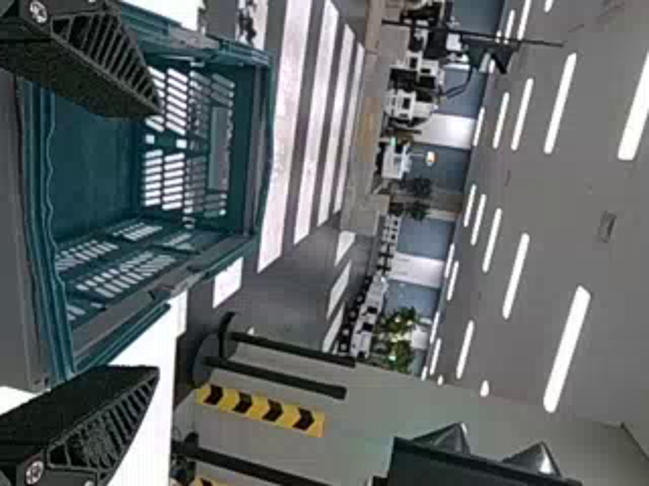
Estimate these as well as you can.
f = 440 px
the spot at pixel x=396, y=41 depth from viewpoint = 6.2 m
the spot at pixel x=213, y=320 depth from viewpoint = 2.7 m
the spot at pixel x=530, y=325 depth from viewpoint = 5.2 m
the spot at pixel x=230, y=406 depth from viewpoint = 2.6 m
